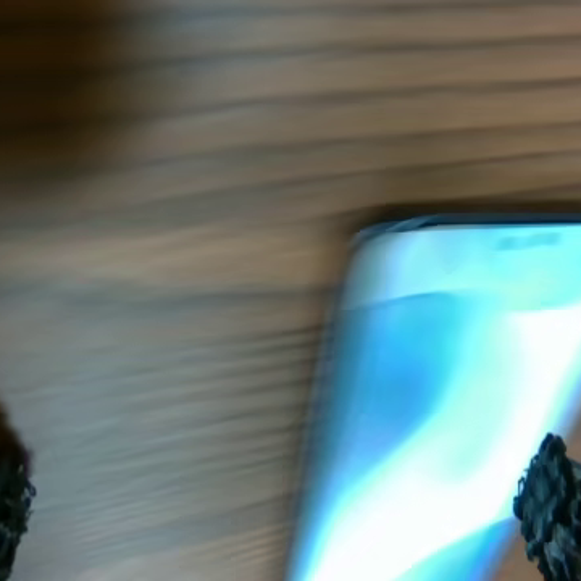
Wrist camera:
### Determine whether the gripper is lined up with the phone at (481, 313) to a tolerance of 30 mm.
no

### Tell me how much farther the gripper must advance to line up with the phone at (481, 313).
30 mm

